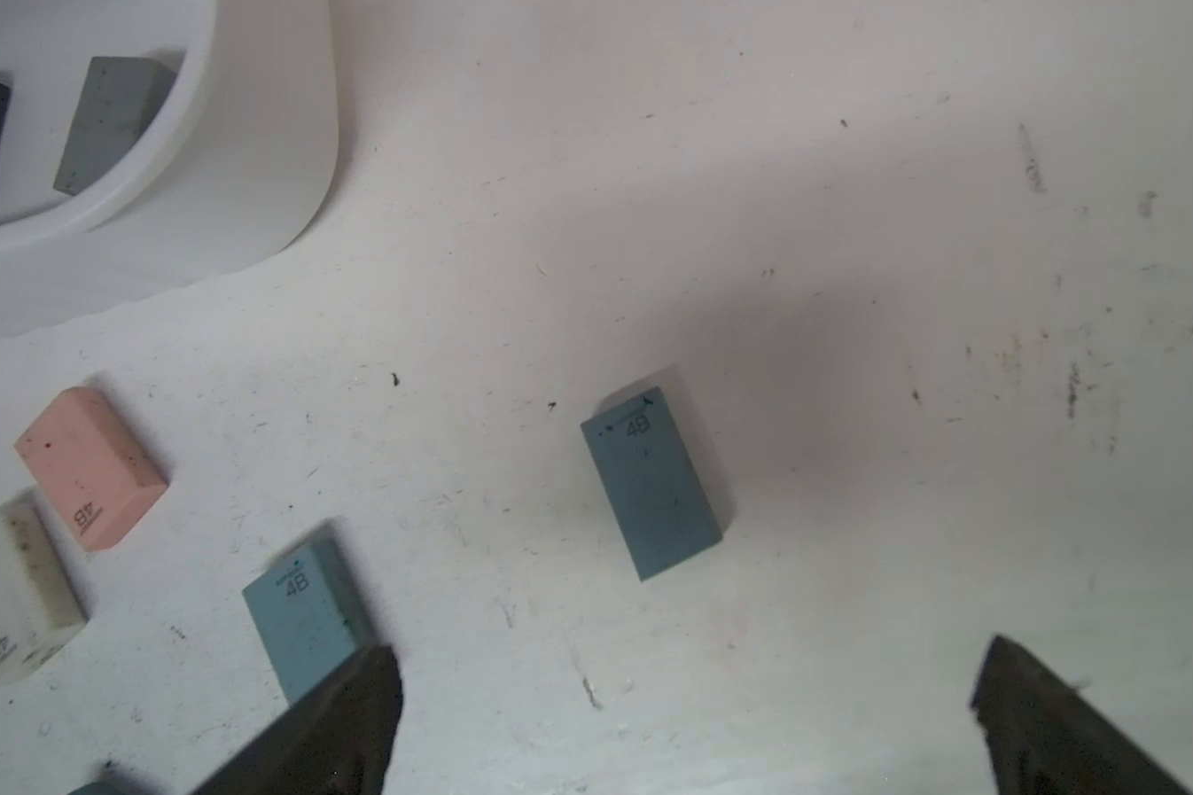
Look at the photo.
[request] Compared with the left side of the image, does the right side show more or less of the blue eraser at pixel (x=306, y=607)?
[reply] less
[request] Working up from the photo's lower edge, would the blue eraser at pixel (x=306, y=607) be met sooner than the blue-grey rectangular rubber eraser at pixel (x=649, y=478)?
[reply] yes
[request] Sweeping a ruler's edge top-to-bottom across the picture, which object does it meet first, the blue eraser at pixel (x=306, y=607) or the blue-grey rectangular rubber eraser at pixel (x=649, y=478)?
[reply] the blue-grey rectangular rubber eraser
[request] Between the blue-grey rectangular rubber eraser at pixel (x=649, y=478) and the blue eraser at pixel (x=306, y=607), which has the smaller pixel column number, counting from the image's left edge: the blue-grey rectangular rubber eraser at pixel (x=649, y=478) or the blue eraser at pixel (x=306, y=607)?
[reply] the blue eraser
